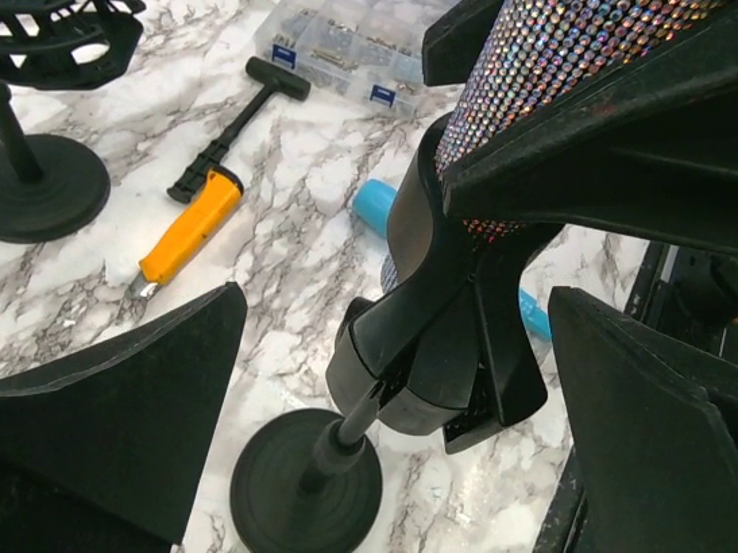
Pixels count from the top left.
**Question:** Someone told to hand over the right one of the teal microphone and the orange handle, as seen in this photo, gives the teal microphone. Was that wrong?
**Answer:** No.

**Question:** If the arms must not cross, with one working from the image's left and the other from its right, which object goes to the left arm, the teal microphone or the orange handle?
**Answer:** The orange handle.

